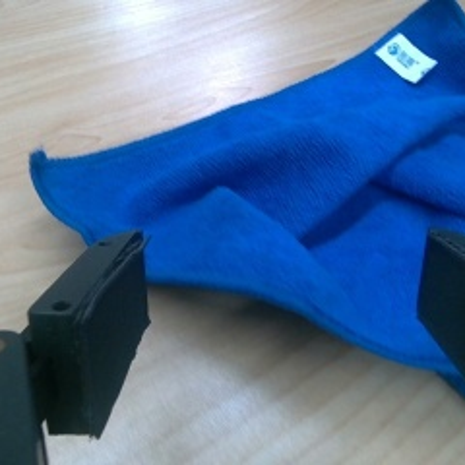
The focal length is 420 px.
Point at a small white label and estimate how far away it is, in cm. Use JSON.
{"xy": [402, 55], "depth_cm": 28.1}
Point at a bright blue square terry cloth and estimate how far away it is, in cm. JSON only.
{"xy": [287, 196], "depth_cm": 18.6}
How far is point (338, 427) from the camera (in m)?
0.15
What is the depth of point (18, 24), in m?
0.29
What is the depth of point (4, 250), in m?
0.18
